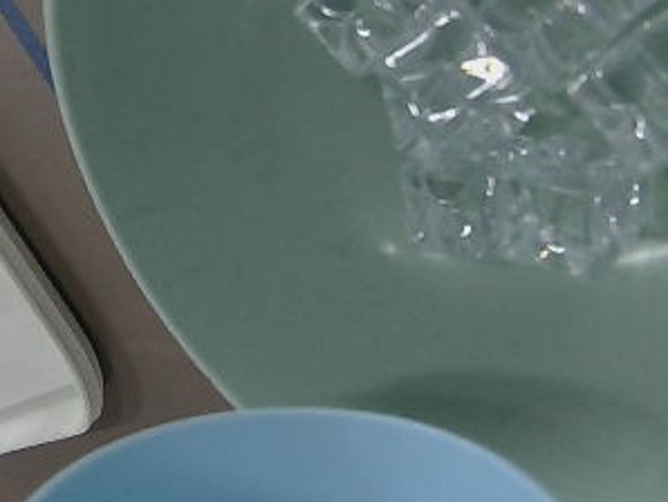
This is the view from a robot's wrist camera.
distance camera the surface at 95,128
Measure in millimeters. 186
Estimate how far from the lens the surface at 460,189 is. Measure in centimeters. 19.8
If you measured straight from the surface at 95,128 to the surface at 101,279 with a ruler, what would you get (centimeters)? 15.8
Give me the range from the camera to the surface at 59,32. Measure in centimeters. 17.2
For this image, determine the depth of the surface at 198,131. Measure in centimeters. 19.6
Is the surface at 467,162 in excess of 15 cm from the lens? yes
